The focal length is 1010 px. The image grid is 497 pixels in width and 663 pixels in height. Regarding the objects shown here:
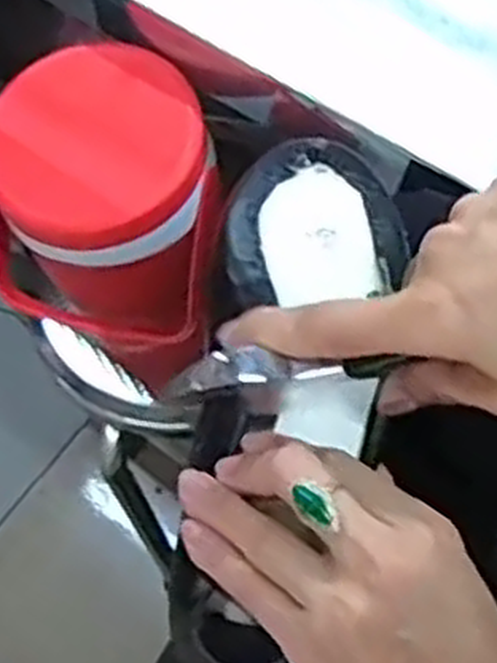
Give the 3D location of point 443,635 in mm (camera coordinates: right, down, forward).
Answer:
(61, 94, 315)

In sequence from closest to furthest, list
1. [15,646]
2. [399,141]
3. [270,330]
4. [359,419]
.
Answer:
1. [270,330]
2. [359,419]
3. [399,141]
4. [15,646]

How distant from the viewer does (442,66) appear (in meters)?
0.600

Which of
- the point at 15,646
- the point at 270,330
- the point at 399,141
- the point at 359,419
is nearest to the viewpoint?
the point at 270,330

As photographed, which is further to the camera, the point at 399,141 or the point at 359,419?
the point at 399,141

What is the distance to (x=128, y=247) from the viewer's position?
2.126 ft

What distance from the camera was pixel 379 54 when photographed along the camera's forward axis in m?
0.605

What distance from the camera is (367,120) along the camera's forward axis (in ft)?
1.937

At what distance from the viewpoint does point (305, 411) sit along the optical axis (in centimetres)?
38.9

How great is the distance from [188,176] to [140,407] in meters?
0.269

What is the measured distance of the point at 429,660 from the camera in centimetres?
31.4

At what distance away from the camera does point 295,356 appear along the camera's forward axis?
34.4cm

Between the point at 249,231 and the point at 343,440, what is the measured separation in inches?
4.00

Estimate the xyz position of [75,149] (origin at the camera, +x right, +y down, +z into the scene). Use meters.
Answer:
(-0.108, -0.115, 0.638)

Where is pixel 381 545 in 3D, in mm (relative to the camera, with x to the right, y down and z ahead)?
(42, 67, 319)

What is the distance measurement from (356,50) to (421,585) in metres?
0.388

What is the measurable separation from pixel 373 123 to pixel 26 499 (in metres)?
0.873

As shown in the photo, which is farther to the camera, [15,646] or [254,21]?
[15,646]

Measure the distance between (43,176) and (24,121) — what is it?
48mm

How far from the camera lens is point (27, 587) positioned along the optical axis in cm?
128.3

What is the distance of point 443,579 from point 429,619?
13mm

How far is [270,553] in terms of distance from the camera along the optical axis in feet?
1.134
